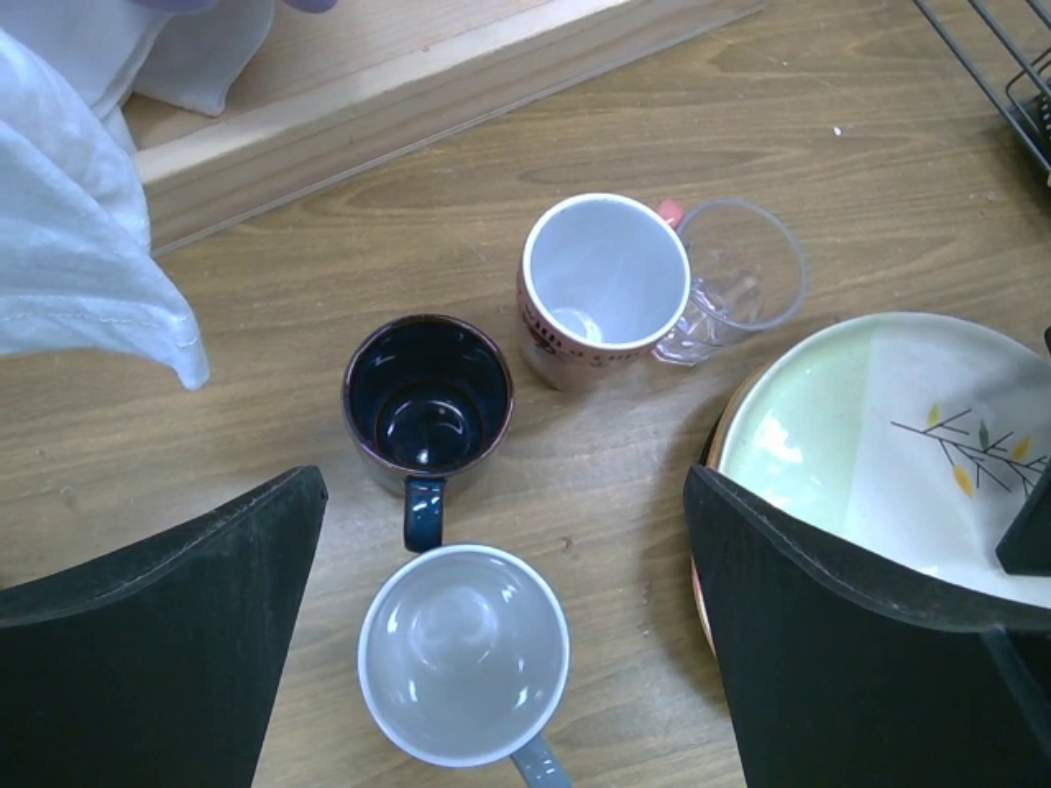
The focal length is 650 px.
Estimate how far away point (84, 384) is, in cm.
29.7
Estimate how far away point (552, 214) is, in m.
0.26
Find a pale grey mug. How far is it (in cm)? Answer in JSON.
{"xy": [465, 631], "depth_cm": 28.1}
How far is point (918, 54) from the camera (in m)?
0.44
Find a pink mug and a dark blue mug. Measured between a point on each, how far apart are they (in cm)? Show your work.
Pink mug: pixel (603, 274), depth ≈ 30.4 cm
Dark blue mug: pixel (429, 393), depth ≈ 30.1 cm
Offset in the image plane ≈ 9.9 cm
Depth offset = 30.4 - 30.1 = 0.3 cm
Distance = √(offset in the image plane² + depth offset²) = √(9.9² + 0.3²) = 9.9 cm
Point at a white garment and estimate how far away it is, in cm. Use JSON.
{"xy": [82, 283], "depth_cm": 13.2}
